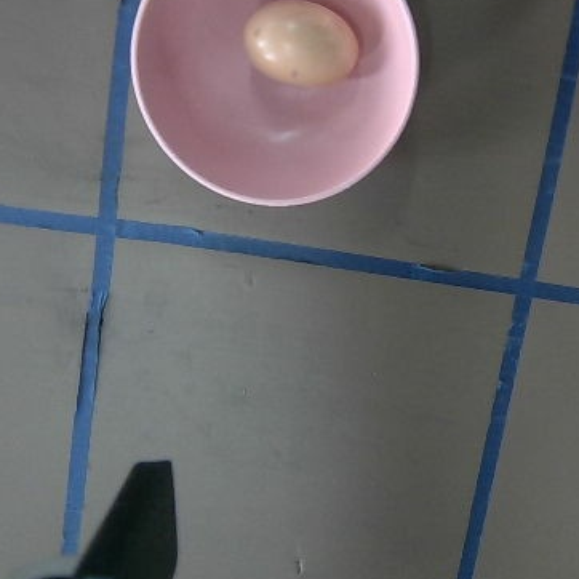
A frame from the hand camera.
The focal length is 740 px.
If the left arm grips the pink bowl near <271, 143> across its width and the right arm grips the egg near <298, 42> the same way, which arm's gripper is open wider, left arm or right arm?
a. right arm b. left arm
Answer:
b
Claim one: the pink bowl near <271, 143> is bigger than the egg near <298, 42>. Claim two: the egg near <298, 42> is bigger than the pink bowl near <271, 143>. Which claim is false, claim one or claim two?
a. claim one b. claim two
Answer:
b
